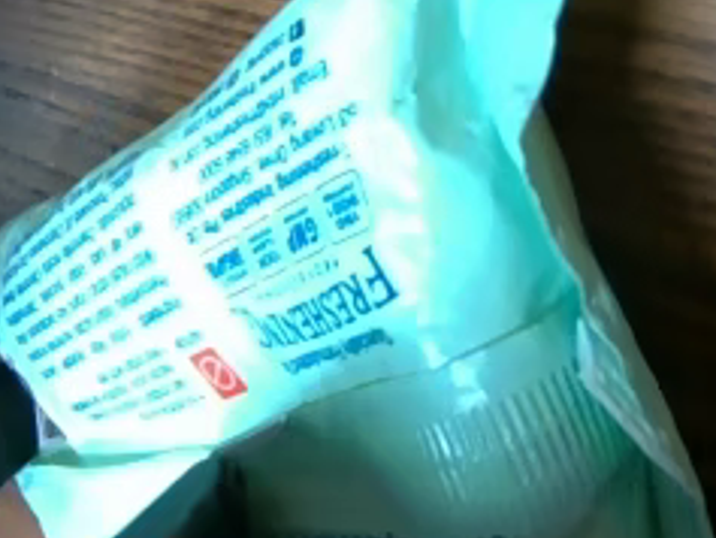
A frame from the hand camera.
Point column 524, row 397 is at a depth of 3.1 in.
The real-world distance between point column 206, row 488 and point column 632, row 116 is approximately 1.9 in.
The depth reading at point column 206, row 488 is 3.5 in.
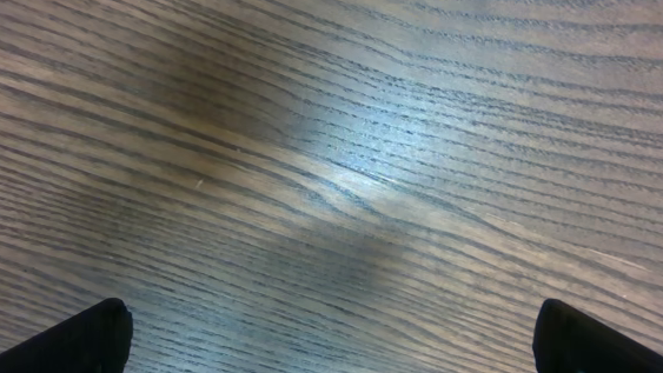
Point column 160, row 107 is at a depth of 5.7 in.
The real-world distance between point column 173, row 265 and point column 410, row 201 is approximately 3.9 in.
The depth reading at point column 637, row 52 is 6.5 in.
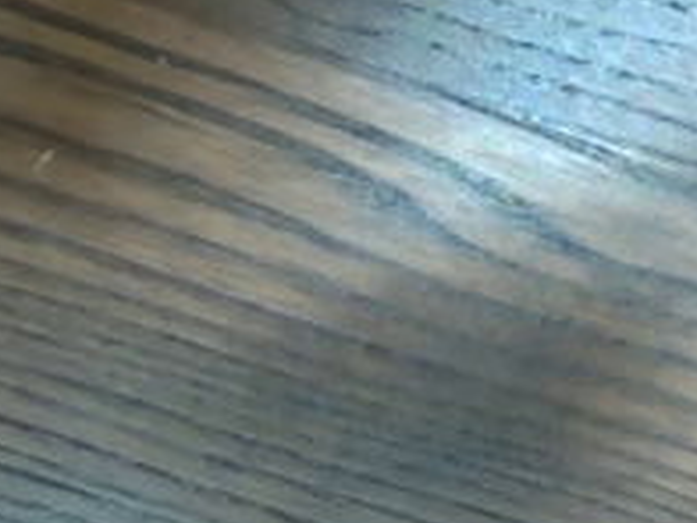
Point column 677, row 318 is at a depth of 6.3 in.
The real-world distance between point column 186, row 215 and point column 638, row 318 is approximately 2.5 in.
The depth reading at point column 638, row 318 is 6.3 in.
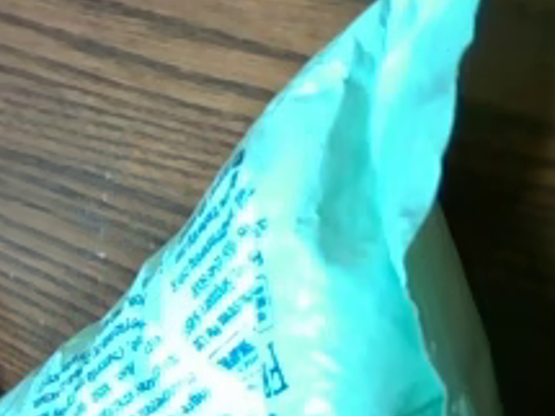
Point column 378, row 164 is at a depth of 2.8 in.
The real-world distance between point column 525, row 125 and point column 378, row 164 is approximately 0.7 in.
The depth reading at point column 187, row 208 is 4.7 in.
